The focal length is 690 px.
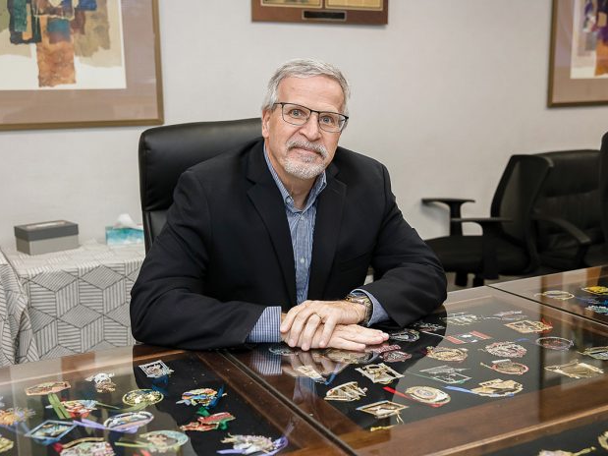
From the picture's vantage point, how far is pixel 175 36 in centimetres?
326

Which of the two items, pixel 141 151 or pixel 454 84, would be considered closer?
pixel 141 151

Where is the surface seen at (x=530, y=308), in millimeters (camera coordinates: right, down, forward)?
(543, 192, 1646)

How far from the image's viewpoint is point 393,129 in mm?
3825

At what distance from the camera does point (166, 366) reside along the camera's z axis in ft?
4.36

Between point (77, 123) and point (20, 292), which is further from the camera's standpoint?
point (77, 123)

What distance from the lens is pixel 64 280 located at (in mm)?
2666

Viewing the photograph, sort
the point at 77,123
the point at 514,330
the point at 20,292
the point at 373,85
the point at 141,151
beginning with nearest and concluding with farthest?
the point at 514,330 → the point at 141,151 → the point at 20,292 → the point at 77,123 → the point at 373,85

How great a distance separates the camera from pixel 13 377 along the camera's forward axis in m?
1.27

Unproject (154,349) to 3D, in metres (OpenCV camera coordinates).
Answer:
(-0.31, 0.25, 1.44)

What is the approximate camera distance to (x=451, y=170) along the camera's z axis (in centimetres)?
405

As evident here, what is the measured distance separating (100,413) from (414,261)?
102 centimetres

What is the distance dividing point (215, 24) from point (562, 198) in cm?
206

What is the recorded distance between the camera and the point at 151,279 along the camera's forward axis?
161 centimetres

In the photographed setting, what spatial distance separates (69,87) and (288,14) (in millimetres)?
1125

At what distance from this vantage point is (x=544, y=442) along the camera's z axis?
1.00 m

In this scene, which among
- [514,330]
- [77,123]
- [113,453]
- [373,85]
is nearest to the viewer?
[113,453]

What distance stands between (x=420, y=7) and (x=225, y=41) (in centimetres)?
115

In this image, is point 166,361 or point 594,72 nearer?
point 166,361

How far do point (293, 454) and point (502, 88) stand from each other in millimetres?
3541

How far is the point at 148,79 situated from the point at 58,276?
107 cm

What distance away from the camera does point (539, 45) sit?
4.15 meters

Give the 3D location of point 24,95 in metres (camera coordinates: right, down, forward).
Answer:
(-1.23, -0.58, 3.02)
